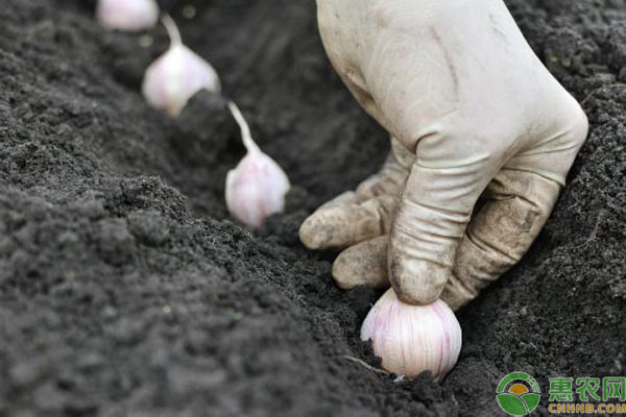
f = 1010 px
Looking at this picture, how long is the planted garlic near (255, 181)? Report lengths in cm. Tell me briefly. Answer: The estimate for the length of the planted garlic near (255, 181) is 5 centimeters.
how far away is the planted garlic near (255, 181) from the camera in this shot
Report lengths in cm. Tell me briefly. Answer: The distance from the camera to the planted garlic near (255, 181) is 42 centimeters.
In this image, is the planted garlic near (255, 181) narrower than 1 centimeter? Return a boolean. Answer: False
